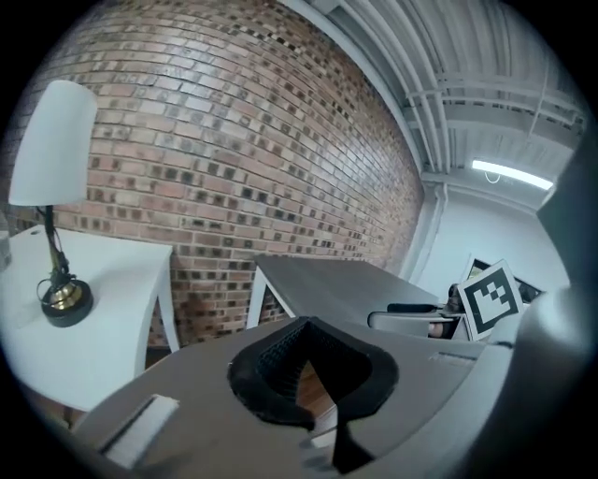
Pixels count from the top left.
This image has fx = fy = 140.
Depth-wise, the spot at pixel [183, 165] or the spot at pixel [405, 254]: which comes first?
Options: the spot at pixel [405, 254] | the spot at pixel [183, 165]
the spot at pixel [183, 165]
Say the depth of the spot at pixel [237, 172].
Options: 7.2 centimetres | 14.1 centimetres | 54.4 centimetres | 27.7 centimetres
54.4 centimetres
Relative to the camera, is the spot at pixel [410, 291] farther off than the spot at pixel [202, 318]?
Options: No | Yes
Yes
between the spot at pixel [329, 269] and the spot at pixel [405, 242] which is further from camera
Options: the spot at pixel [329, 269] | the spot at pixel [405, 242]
the spot at pixel [405, 242]
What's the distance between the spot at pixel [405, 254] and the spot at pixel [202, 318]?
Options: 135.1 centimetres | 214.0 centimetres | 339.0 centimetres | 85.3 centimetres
339.0 centimetres
